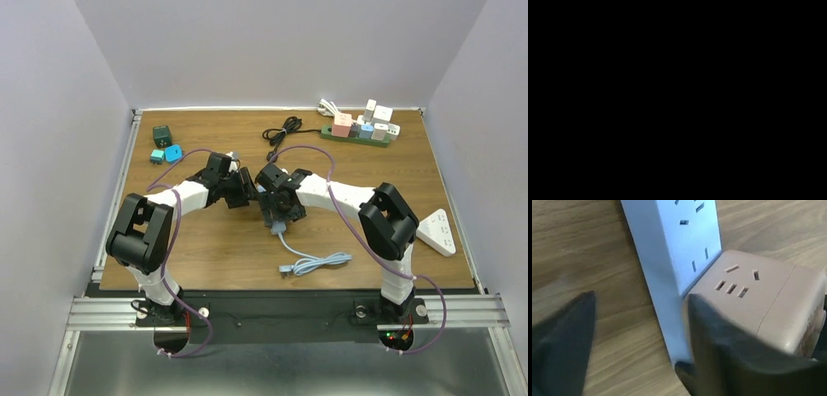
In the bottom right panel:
Compared with the fingertips, the pink cube plug at [767, 300] sits off to the side by 59 mm to the right.
Measured at the fingertips, my distance to the white power strip at [672, 219] is 40 mm.
